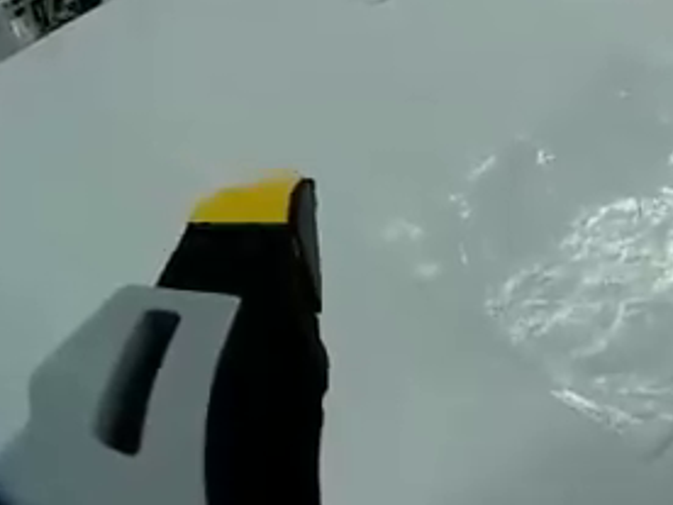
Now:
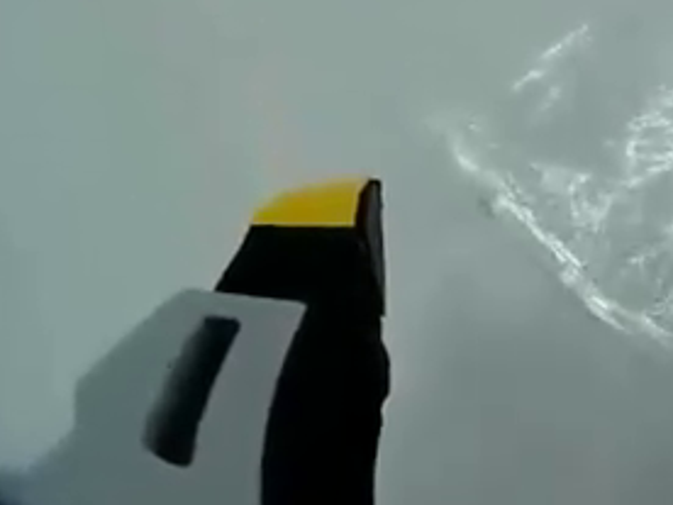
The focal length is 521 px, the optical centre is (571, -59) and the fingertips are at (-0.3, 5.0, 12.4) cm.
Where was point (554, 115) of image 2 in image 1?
[509, 223]
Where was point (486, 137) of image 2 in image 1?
[446, 246]
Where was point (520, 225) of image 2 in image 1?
[484, 325]
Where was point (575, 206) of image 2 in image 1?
[534, 304]
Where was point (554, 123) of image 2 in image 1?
[509, 230]
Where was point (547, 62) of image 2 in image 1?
[497, 175]
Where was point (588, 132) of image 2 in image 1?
[542, 236]
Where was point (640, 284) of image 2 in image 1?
[602, 370]
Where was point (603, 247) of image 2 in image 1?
[564, 340]
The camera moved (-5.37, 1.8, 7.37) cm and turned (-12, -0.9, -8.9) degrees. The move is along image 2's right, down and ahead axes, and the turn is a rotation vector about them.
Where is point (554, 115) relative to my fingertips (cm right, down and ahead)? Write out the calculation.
In image 1: (509, 223)
Lens distortion: too large to triangulate
Estimated depth ~ 18.8 cm
Right of the camera ~ -0.6 cm
Down from the camera ~ 6.5 cm
From the fingertips = (right, down, depth) - fingertips = (-0.6, 6.5, 18.8) - (-0.3, 5.0, 12.4) = (-0.3, 1.5, 6.4) cm
Between the fingers? no
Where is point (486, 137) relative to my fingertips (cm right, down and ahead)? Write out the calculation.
In image 1: (446, 246)
Lens distortion: too large to triangulate
Estimated depth ~ 18.1 cm
Right of the camera ~ -3.1 cm
Down from the camera ~ 7.2 cm
From the fingertips = (right, down, depth) - fingertips = (-3.1, 7.2, 18.1) - (-0.3, 5.0, 12.4) = (-2.8, 2.2, 5.7) cm
Between the fingers? no
